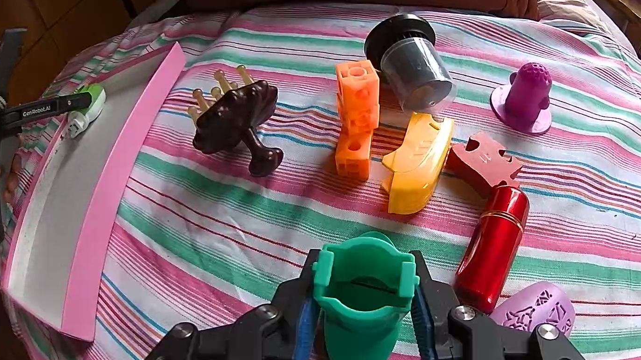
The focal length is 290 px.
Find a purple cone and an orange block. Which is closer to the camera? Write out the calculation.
Purple cone: at (524, 95), depth ≈ 18.2 cm
Orange block: at (357, 118), depth ≈ 15.8 cm
Depths: 15.8 < 18.2
Answer: orange block
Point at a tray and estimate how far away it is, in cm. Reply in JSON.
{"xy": [124, 155], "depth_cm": 16.7}
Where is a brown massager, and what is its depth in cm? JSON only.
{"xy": [236, 120], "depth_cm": 14.8}
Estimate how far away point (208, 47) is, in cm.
28.2
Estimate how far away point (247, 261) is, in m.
0.144
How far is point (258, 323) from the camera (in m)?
0.071
